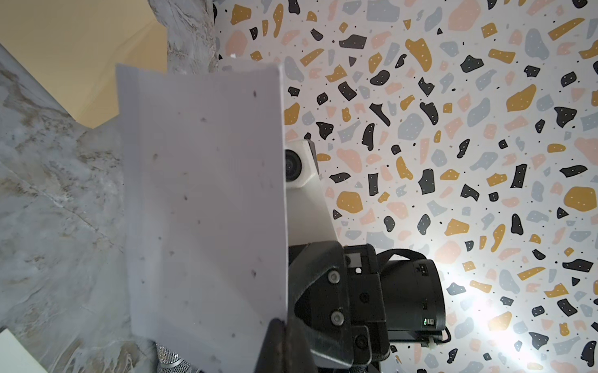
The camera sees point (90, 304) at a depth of 30.8 centimeters.
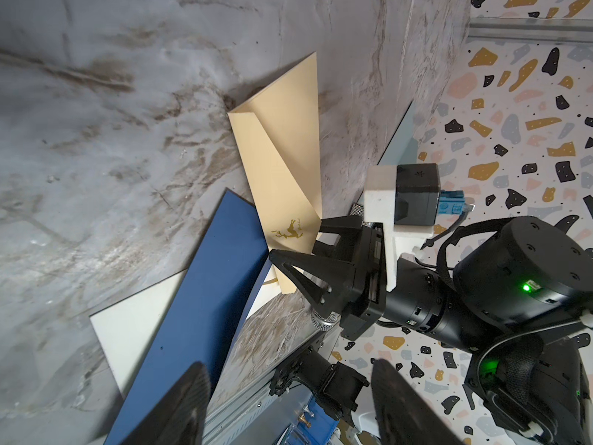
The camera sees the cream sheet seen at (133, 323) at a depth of 17.5 centimeters.
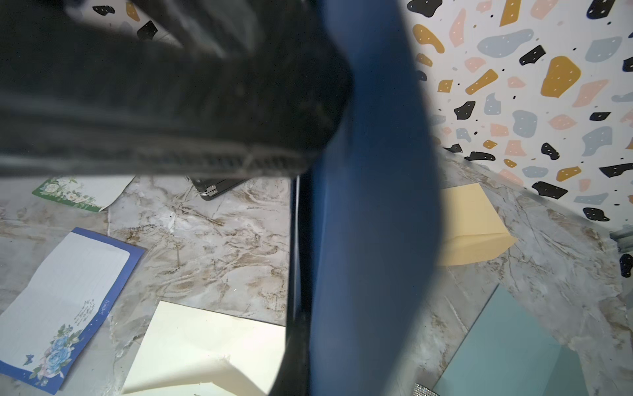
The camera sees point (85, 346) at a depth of 28.4 centimeters.
